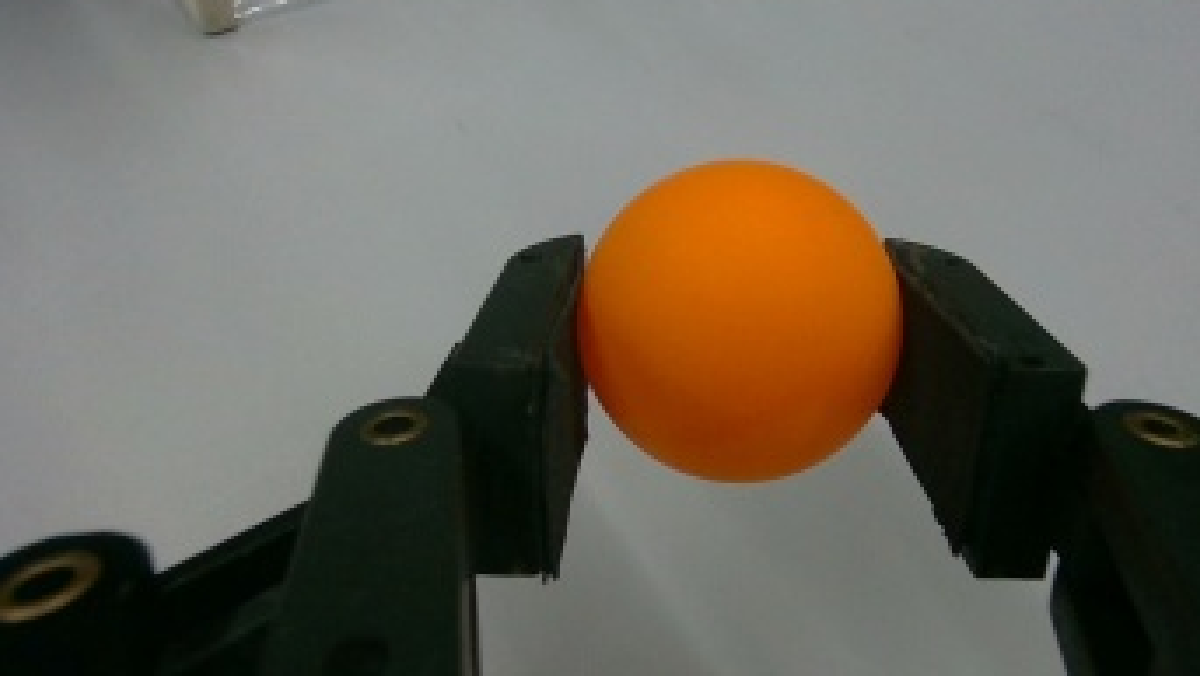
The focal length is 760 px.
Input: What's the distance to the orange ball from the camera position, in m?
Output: 0.074 m
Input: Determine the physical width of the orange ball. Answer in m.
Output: 0.035 m
